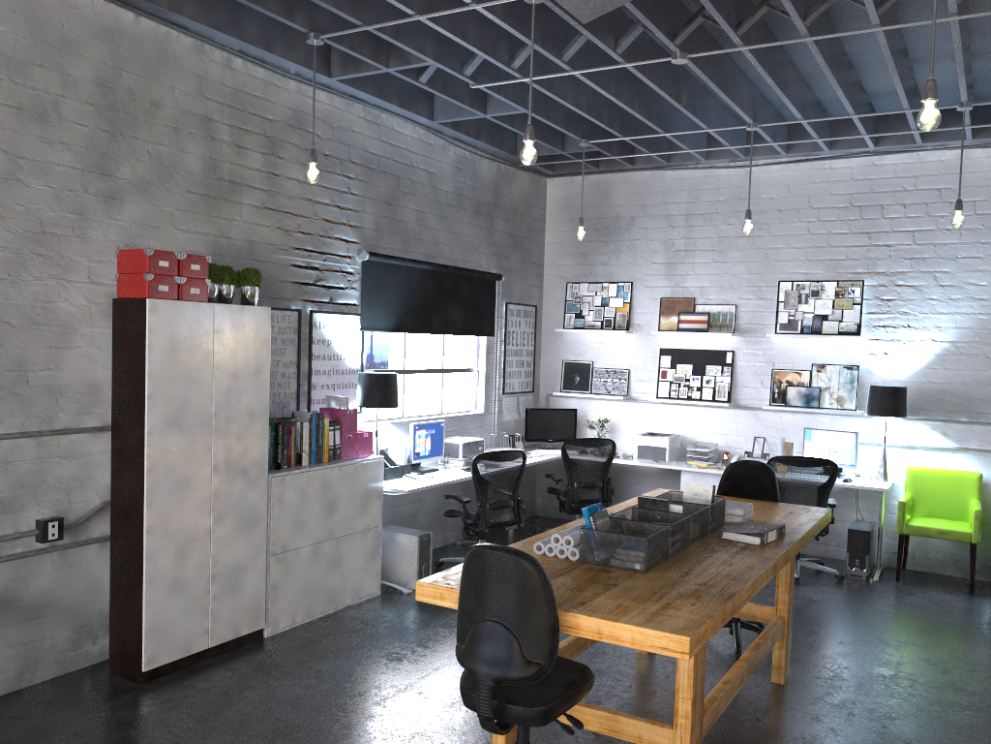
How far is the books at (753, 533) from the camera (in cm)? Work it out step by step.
Endpoints: (722, 529), (783, 536)
True size ~ 31.6 cm
Apparent size = sqrt((783 - 722)**2 + (536 - 529)**2) = 61 px
Focal length ~ 860 px
Depth = focal length * true size / apparent size = 860 * 31.6 / 61 = 445.5 cm
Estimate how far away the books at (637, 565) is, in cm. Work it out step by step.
Endpoints: (610, 559), (660, 562)
True size ~ 22.3 cm
Apparent size = sqrt((660 - 610)**2 + (562 - 559)**2) = 50 px
Depth = focal length * true size / apparent size = 860 * 22.3 / 50 = 383.6 cm
